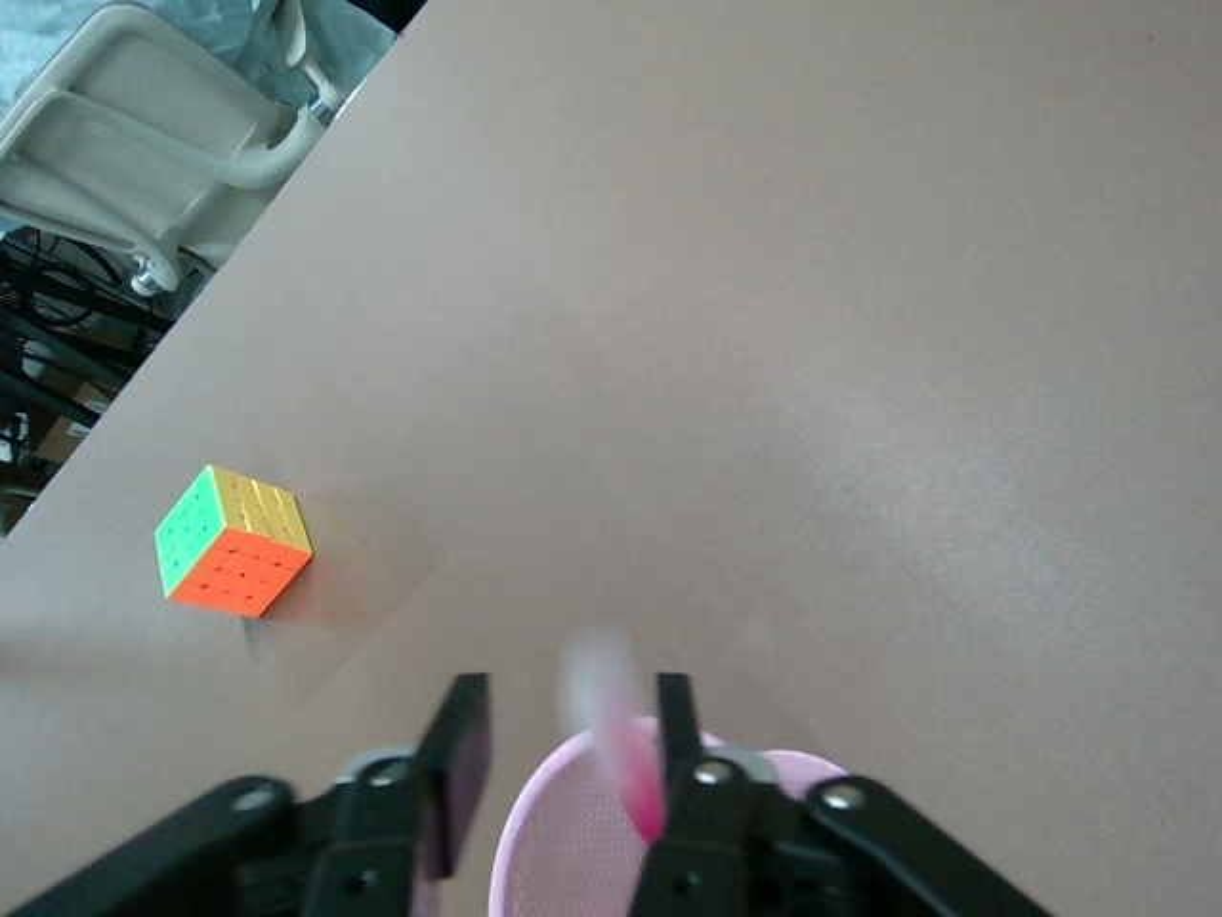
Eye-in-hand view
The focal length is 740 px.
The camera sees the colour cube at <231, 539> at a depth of 42 cm.
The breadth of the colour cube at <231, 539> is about 9 cm.
